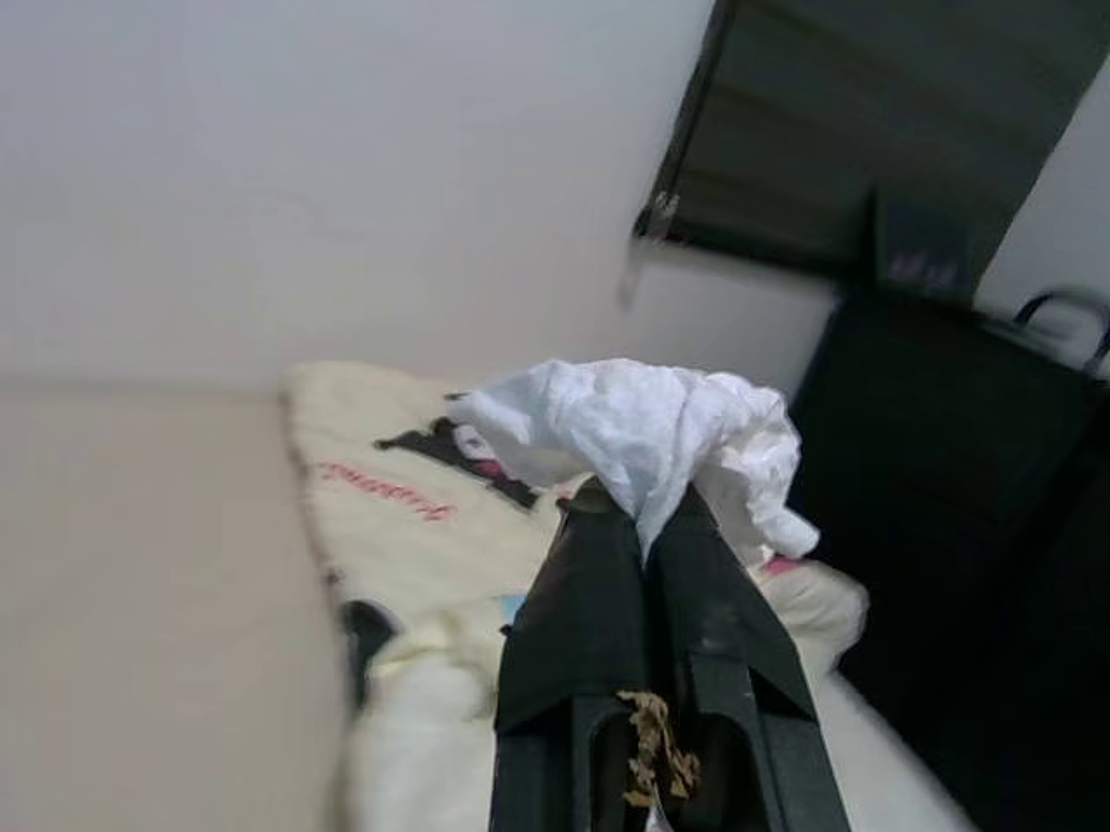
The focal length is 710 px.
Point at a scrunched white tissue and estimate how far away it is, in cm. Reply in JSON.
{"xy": [644, 427], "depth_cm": 9.4}
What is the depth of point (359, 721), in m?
0.460
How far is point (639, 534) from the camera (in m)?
0.083
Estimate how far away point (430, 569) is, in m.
0.657
